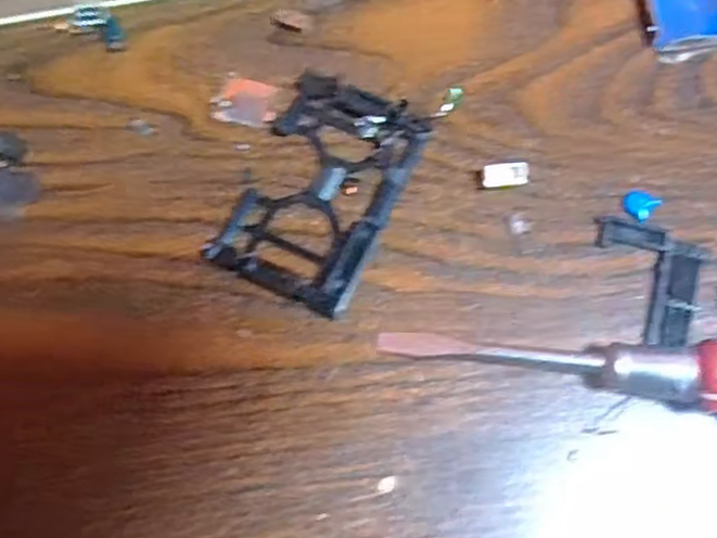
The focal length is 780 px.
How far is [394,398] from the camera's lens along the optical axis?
0.20 meters

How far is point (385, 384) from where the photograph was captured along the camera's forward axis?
0.677 feet

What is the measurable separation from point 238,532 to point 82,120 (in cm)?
12.1

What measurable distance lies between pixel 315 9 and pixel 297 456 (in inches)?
5.10

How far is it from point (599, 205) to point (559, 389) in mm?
53

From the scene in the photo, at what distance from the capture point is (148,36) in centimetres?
22.9

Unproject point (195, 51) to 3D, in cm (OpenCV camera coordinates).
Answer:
(-4.7, -6.3, 22.9)

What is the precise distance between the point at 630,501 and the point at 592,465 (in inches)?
0.50

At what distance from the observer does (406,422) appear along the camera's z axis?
20.3 cm

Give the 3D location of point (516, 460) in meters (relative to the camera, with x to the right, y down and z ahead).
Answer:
(0.041, 0.049, 0.200)

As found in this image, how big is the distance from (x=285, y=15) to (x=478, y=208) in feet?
0.27

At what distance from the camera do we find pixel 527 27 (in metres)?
0.23

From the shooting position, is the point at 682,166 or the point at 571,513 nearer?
the point at 571,513

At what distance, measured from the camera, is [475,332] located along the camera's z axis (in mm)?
208

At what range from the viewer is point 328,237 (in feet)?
0.71

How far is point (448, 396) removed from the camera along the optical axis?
0.20m

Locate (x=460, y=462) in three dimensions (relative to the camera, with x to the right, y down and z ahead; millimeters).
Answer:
(26, 50, 200)

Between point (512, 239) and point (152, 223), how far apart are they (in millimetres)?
99

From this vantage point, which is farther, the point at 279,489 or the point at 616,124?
the point at 616,124

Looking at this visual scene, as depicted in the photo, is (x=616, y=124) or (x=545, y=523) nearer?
(x=545, y=523)

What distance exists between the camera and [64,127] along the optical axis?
0.732 feet
